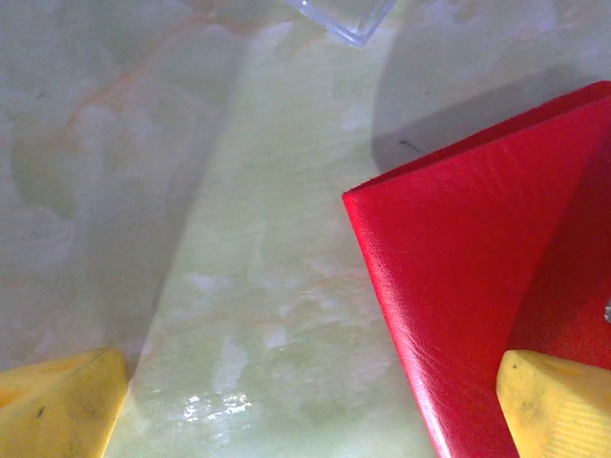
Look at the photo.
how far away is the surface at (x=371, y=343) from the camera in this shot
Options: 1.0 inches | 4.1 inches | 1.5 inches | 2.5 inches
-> 4.1 inches
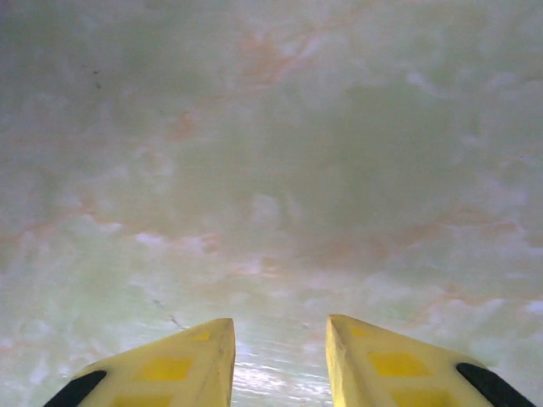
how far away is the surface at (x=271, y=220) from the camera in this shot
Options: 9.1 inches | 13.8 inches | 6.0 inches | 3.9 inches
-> 6.0 inches
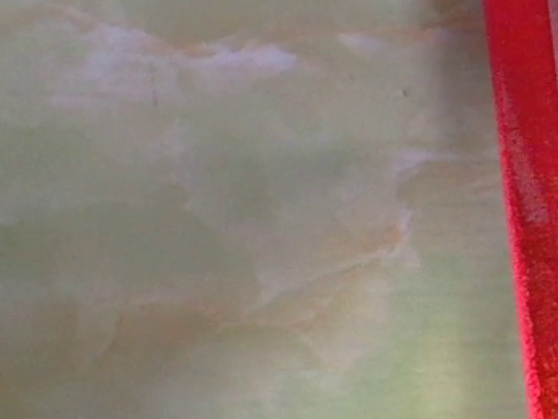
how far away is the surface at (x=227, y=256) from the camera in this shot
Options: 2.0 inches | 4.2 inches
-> 4.2 inches
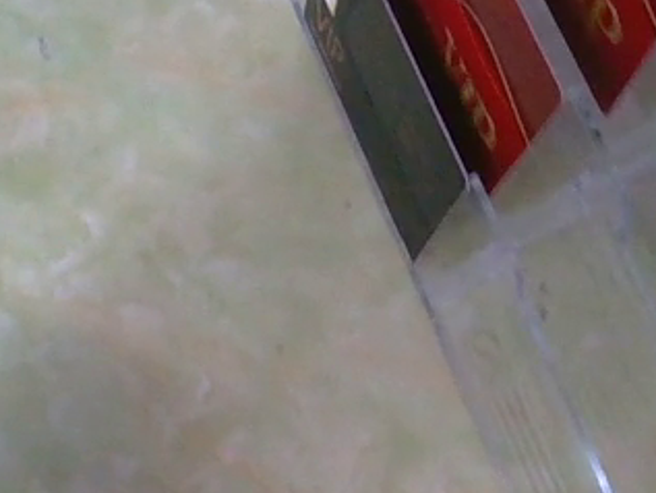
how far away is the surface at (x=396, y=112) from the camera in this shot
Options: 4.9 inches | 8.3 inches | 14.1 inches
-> 8.3 inches
